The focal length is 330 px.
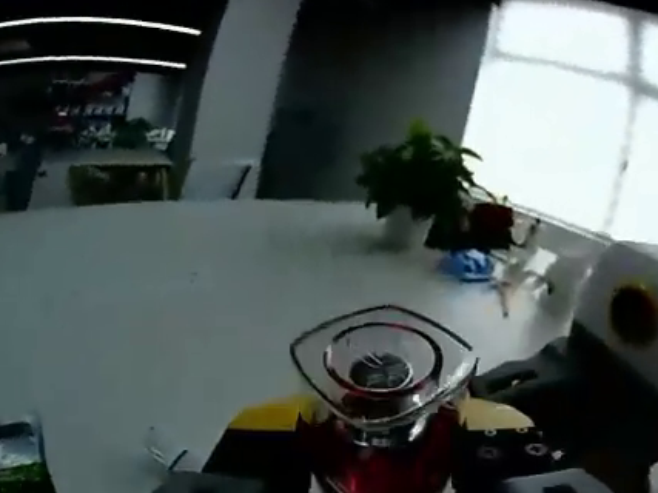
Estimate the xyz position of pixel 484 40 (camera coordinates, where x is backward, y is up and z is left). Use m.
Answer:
(-1.919, 1.606, -1.124)

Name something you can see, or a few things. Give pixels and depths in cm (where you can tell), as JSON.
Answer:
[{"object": "bottle", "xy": [378, 407], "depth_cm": 7.8}, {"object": "green sachet", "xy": [23, 484]}, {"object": "white table", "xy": [124, 284], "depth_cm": 45.8}]

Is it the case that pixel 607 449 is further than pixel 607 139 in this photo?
No

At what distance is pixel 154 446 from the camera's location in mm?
215

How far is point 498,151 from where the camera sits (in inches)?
79.06

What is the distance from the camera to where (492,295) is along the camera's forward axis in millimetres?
703

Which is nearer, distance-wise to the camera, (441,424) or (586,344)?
(441,424)

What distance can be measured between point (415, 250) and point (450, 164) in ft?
0.91

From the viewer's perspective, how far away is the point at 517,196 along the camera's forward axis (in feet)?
6.40

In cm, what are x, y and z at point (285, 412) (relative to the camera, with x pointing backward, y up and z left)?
(-9.7, -5.4, 1.6)

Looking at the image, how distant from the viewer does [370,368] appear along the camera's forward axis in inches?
3.41

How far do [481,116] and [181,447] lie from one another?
248.9 centimetres

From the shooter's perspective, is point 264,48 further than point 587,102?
Yes

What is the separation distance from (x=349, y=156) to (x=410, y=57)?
106.7 centimetres

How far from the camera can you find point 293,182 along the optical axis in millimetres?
3455

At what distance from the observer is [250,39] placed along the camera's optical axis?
7.670 ft

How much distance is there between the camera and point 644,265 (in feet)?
0.26

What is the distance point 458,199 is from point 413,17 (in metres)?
2.45
